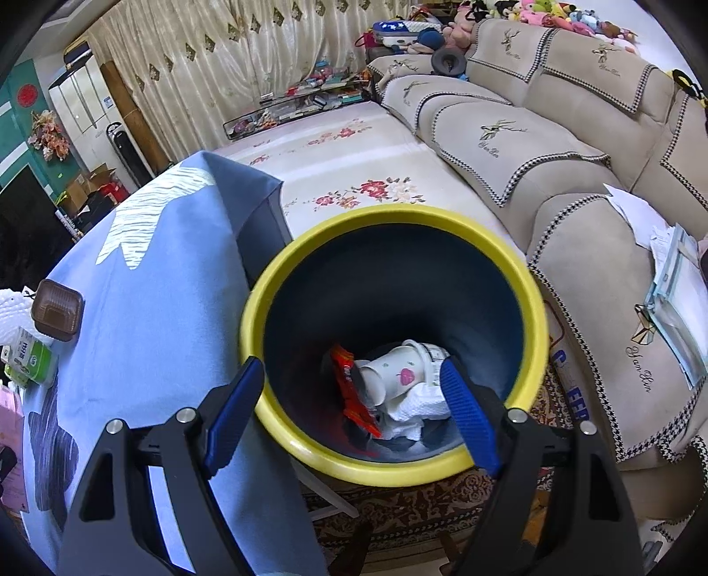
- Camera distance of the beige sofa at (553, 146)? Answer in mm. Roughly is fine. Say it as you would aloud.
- Five hundred ninety-seven millimetres.
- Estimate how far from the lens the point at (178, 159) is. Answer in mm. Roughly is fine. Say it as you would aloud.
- Two thousand one hundred two millimetres.
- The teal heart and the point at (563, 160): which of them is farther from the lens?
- No teal heart in view.
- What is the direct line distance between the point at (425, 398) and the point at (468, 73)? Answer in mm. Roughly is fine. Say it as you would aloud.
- One thousand nine hundred twenty-two millimetres.
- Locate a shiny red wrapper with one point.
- (354, 395)
